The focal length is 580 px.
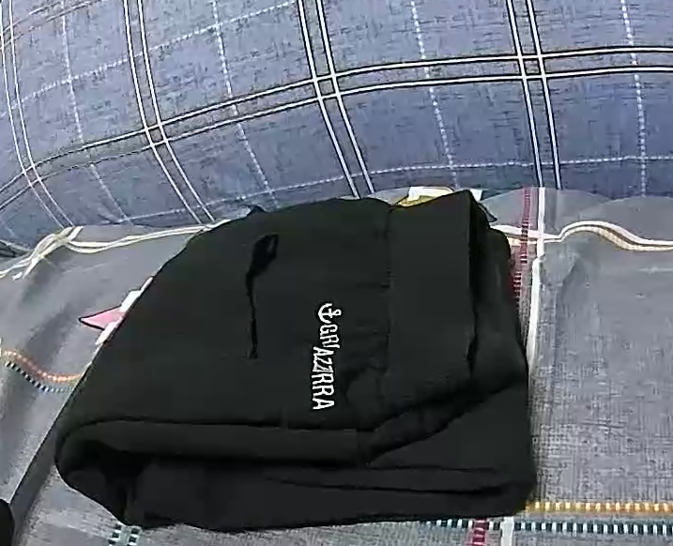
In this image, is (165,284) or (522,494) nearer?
(522,494)

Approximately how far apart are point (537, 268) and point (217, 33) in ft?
1.05

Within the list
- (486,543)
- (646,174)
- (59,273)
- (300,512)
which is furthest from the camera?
(59,273)

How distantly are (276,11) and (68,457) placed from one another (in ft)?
1.21

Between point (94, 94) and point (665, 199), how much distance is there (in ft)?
1.59

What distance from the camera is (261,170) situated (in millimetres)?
488

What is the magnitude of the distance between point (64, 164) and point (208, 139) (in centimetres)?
15.9

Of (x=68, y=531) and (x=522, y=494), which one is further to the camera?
(x=68, y=531)

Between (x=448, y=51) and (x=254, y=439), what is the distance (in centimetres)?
33.1

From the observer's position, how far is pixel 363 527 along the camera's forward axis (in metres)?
0.20

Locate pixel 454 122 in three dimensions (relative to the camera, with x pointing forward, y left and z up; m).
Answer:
(0.433, -0.089, 0.120)

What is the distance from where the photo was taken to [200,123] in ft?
1.56

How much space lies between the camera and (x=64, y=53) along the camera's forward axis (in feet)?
1.58

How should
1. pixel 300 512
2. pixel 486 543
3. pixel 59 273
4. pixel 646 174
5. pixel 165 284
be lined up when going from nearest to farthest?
1. pixel 486 543
2. pixel 300 512
3. pixel 165 284
4. pixel 646 174
5. pixel 59 273

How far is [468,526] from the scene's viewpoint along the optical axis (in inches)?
7.69

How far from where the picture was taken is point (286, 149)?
0.47m

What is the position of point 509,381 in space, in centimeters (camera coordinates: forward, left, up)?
(21.8, -6.8, -4.1)

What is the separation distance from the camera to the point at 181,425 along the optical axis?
207 mm

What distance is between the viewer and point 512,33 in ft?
1.30

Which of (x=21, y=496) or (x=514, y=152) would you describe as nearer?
(x=21, y=496)

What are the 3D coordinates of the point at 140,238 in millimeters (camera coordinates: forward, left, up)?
(503, 175, 36)

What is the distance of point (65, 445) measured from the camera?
8.16 inches

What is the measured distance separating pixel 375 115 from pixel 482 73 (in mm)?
89
